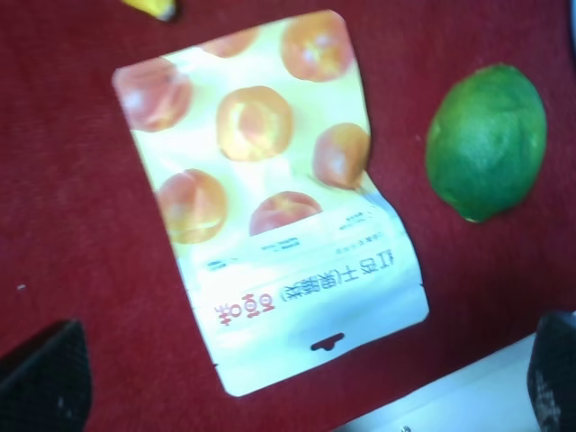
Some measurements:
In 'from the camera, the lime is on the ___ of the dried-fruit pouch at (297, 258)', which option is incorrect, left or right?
left
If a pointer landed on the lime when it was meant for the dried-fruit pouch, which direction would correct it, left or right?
left
